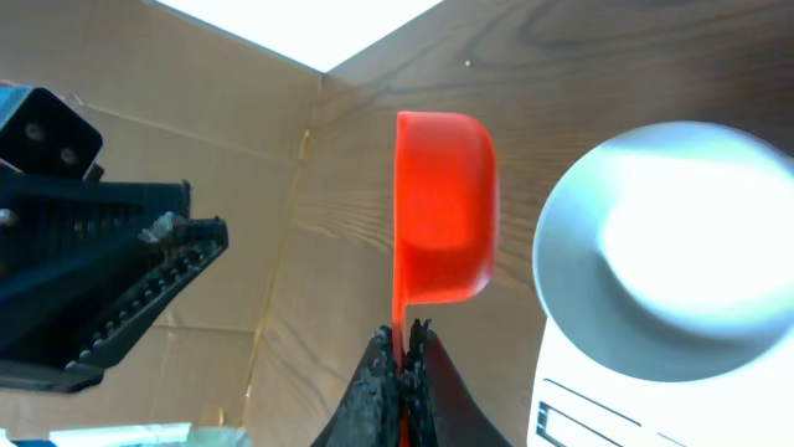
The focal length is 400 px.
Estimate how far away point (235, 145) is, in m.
0.831
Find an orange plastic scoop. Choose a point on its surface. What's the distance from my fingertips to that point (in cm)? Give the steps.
Where the fingertips would meet: pixel (392, 369), depth ~ 9.5 cm
Orange plastic scoop: pixel (444, 160), depth ~ 9.8 cm
Forward = object depth - fingertip depth = 9.8 - 9.5 = 0.3 cm
Right of the fingertips ~ 1.3 cm
Down from the fingertips ~ -4.9 cm
Total distance = sqrt(forward**2 + right**2 + down**2) = sqrt(0.3**2 + 1.3**2 + (-4.9)**2) = 5.1 cm
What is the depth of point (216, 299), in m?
0.848
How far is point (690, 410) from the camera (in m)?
0.204
